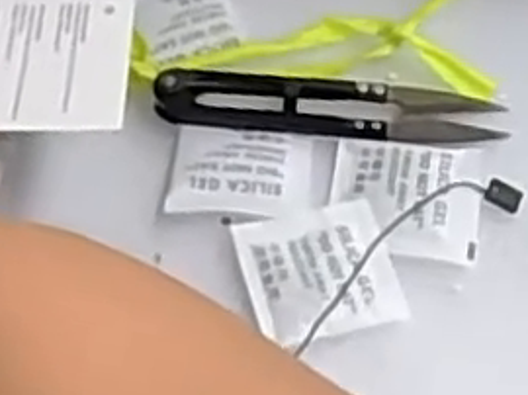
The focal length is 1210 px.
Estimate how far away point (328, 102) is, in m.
0.37
